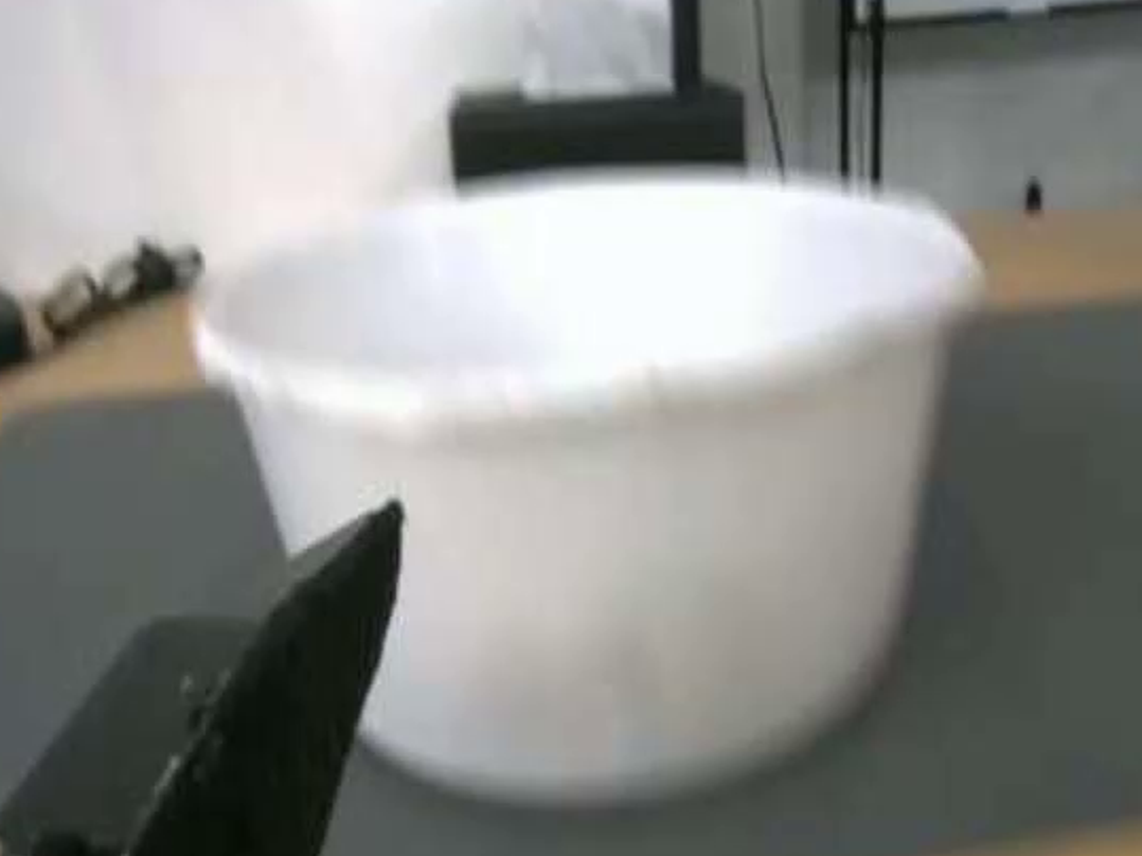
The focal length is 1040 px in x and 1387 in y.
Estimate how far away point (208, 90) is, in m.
0.748
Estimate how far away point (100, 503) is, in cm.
44.7
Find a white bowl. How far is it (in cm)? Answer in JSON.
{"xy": [640, 399], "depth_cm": 22.5}
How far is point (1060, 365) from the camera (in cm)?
55.9
